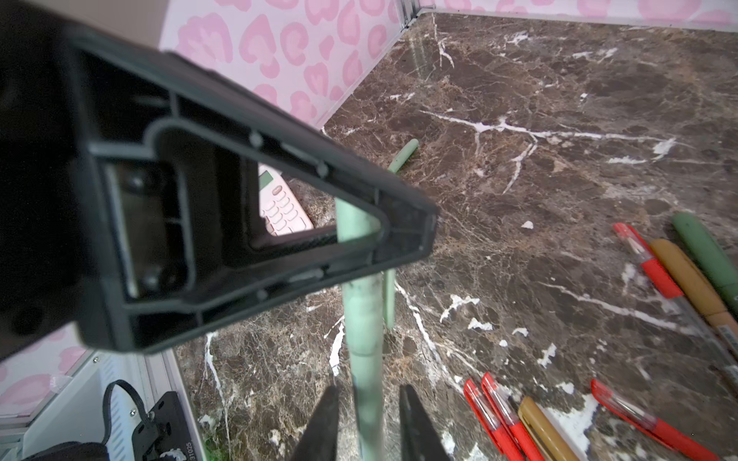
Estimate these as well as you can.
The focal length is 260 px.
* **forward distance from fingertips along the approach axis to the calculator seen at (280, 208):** 12 inches
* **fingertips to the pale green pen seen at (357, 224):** 2 inches
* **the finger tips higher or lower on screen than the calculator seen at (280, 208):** lower
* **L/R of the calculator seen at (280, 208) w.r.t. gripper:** left
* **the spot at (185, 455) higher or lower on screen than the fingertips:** lower
